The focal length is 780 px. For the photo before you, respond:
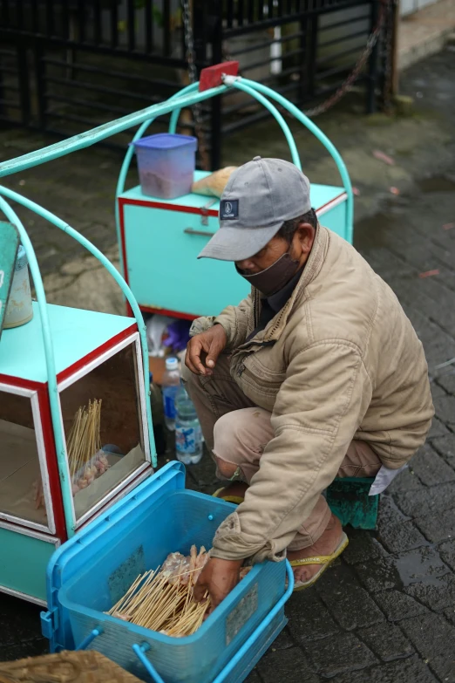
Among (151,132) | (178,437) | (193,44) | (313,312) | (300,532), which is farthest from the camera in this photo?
(151,132)

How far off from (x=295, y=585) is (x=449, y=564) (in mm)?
584

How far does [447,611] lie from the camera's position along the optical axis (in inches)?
105

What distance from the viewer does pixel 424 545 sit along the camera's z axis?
9.81 ft

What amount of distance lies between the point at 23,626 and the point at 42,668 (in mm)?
651

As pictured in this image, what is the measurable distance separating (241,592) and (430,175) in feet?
19.2

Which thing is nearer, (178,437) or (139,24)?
(178,437)

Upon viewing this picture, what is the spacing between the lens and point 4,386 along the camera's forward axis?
2.29 m

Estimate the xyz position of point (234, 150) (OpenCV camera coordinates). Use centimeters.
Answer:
(7, -172, 704)

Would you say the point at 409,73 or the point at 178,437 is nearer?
the point at 178,437

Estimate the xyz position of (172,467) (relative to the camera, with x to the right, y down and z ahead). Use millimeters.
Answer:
(-188, 426, 2662)

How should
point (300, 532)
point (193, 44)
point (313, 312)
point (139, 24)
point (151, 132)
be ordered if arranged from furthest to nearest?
point (139, 24)
point (151, 132)
point (193, 44)
point (300, 532)
point (313, 312)

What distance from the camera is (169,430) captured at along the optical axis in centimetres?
379

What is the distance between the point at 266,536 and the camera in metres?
2.20

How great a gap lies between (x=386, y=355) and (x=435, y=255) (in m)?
3.42

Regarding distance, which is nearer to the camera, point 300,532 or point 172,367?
point 300,532

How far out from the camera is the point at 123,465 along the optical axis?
2.73 m

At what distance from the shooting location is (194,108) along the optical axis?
5738 millimetres

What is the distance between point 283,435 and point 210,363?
0.66 metres

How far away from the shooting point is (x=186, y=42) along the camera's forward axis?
5645mm

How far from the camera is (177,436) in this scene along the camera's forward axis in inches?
138

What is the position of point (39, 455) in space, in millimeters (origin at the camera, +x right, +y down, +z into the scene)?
(-556, 338, 2320)

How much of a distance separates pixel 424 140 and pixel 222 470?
6056 millimetres
